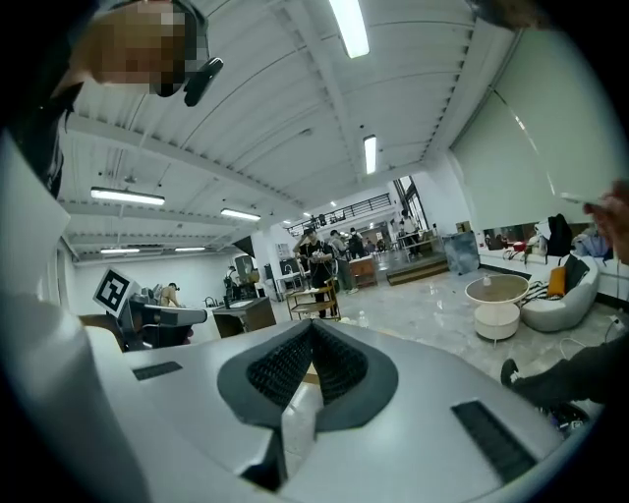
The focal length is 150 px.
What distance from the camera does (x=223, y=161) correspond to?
1.869 meters

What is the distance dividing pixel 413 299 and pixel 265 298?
7.601 feet

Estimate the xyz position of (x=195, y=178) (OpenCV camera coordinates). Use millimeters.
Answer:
(-1986, -1175, 1941)

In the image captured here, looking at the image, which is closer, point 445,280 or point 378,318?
point 378,318

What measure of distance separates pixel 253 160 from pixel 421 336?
3275 millimetres

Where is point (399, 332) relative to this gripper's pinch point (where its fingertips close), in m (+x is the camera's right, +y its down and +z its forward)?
(0.993, 0.921, 1.349)

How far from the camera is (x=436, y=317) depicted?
1408 mm

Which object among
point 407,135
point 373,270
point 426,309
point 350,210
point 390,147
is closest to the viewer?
point 426,309

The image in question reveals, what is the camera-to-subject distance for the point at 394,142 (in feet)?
7.589

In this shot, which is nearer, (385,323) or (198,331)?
(385,323)

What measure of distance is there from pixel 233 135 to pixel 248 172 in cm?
85.2

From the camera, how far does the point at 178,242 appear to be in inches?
148.06

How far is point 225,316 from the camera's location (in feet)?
6.471

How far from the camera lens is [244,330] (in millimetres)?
2106

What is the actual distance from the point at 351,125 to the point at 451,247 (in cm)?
286.7

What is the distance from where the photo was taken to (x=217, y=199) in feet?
9.249

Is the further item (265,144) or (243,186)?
(243,186)

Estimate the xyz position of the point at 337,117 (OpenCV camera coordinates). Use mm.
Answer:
(314, -1799, 1628)

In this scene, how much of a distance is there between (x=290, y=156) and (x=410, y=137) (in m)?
2.312

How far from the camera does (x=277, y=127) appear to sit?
5.239ft

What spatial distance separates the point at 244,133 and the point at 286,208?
278.2 centimetres

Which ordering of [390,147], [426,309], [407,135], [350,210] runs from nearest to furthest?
[426,309] < [407,135] < [390,147] < [350,210]

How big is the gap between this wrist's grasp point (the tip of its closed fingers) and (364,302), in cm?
298.7

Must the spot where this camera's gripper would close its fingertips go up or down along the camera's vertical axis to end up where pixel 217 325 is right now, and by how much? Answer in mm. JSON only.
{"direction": "down", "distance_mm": 1085}

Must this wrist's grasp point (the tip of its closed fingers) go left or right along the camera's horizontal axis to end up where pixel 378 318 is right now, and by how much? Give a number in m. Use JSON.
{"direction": "right", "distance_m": 0.943}

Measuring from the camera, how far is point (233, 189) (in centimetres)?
264.8

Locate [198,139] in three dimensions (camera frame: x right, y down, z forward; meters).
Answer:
(-1.460, -1.366, 1.322)
